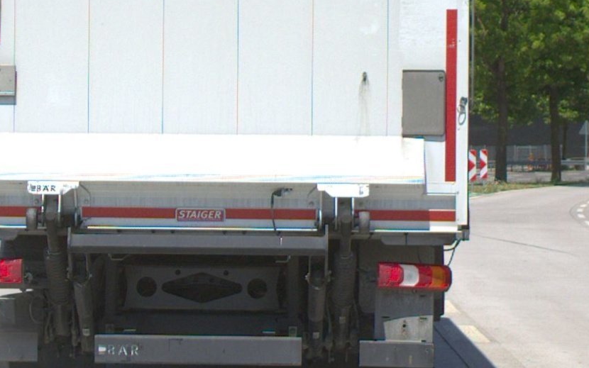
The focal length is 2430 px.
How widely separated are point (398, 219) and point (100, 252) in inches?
110

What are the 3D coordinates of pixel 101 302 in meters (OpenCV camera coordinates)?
(-1.07, 0.65, 13.41)

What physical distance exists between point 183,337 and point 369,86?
1.55m

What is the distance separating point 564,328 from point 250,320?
8535 mm

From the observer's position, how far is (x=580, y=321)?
2080 cm

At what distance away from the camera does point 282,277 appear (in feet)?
38.3

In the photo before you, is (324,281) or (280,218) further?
(324,281)

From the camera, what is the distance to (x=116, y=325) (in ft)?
38.0

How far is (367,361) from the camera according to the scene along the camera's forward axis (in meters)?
11.7

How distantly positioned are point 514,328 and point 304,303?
8131 mm

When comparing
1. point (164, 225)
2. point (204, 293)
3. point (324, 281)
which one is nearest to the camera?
point (164, 225)

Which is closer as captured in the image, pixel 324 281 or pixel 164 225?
pixel 164 225

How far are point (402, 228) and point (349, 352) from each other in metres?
0.79

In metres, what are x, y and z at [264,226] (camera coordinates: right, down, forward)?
(-0.14, 0.19, 11.20)

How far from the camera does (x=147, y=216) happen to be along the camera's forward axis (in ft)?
36.9

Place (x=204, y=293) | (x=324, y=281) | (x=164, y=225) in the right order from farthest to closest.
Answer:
(x=324, y=281), (x=204, y=293), (x=164, y=225)

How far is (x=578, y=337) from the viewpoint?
19.1 metres

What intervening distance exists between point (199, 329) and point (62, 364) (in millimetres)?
1951

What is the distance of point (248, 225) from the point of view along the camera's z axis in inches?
441

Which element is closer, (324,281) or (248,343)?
(248,343)

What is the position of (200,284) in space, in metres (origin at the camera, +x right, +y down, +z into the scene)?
(-0.45, 0.48, 11.64)

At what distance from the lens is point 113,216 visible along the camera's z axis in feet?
36.9

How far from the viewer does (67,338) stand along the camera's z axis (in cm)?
1163
